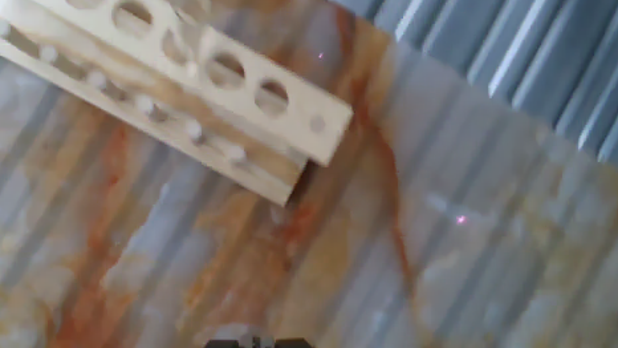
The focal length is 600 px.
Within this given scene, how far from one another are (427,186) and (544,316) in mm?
132

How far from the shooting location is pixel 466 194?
0.45 m

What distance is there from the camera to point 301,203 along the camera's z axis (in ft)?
1.39

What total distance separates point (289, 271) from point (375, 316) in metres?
0.07

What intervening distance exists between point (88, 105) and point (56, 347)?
0.535 ft

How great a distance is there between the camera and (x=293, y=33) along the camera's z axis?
16.74 inches

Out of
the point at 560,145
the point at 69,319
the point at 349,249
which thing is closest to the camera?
the point at 69,319

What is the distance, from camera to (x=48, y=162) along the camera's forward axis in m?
0.39

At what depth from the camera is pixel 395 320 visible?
43.7 cm

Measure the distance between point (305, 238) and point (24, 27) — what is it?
0.766ft

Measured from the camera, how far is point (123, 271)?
0.40 m

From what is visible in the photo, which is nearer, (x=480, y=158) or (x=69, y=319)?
(x=69, y=319)

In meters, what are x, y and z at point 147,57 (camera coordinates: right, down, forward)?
(-0.088, -0.064, 0.324)

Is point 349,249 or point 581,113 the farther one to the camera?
point 581,113

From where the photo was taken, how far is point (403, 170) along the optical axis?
440 millimetres

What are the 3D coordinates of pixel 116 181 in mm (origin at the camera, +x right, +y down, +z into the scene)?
(-131, 5, 400)

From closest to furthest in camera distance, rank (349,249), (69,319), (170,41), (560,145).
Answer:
1. (170,41)
2. (69,319)
3. (349,249)
4. (560,145)

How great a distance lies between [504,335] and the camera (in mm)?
453

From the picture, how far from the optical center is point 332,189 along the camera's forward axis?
16.90 inches

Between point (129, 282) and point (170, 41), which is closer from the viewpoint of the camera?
point (170, 41)

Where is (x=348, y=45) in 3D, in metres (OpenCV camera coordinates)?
(0.028, -0.091, 0.433)

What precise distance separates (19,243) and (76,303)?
0.06m

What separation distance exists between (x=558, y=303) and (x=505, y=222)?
74 millimetres
